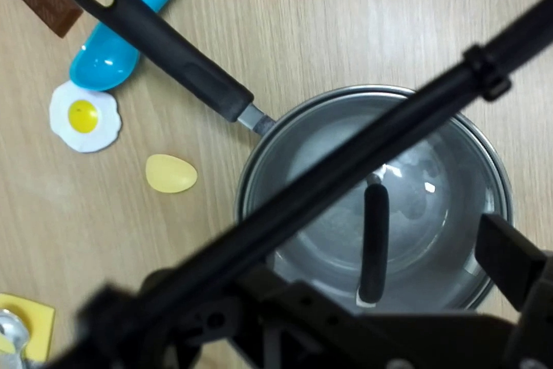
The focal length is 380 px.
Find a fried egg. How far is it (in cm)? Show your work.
Location: (83, 117)
Edge pixels: (49, 108), (118, 131)
Span in the image = √((118 − 49)² + (131 − 108)²) = 73 px
Physical span ≈ 6.9 cm
Depth = focal length × physical span ÷ span in the image = 380 × 6.9 ÷ 73 = 35.9 cm
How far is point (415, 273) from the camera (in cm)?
33.3
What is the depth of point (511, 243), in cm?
13.4
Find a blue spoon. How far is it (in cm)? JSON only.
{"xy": [102, 61], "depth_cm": 32.3}
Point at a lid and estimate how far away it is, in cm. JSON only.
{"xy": [413, 221], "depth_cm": 33.2}
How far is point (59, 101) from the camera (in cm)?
34.5
